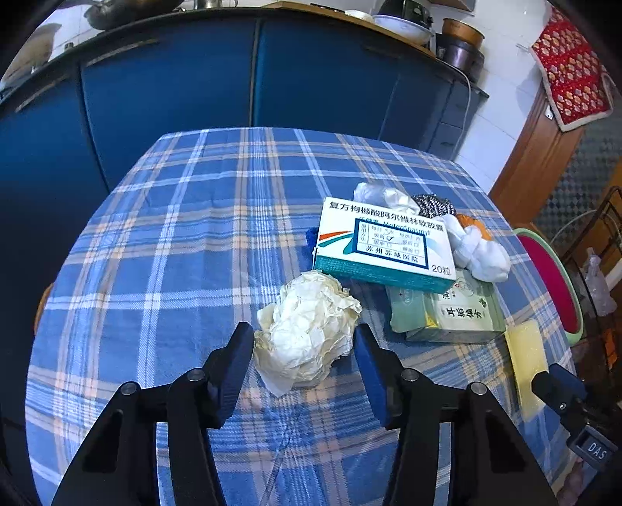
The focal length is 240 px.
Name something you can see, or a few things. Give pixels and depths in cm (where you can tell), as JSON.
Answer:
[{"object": "green tea box", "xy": [455, 315], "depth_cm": 13.6}, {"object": "white-and-teal medicine box", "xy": [383, 249], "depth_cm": 13.1}, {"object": "orange scrap", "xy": [470, 221]}, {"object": "crumpled paper wad", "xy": [307, 331], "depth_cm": 10.4}, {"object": "blue plaid tablecloth", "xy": [163, 249], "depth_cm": 17.0}, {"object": "yellow sponge", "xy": [527, 350]}]

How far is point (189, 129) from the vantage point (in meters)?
0.43

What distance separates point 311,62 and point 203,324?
604mm

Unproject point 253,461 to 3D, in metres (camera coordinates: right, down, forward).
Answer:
(-0.027, 0.102, 0.093)

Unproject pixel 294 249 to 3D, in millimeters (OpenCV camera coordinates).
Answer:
(-9, -13, 187)

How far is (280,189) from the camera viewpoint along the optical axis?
9.19 inches

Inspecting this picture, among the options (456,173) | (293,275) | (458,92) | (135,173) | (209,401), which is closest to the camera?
(209,401)

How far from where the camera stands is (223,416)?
0.214 ft

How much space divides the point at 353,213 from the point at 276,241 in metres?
0.07

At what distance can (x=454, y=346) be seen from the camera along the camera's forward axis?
0.15 meters

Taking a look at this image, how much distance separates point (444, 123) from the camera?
0.83m

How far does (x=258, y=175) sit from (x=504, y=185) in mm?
1316

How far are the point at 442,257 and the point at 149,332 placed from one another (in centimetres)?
19.3

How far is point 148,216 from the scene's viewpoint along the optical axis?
0.19 meters

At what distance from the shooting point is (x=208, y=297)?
0.15 meters

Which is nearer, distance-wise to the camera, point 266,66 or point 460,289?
point 460,289

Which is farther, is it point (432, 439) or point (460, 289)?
point (460, 289)

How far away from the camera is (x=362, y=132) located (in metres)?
0.69
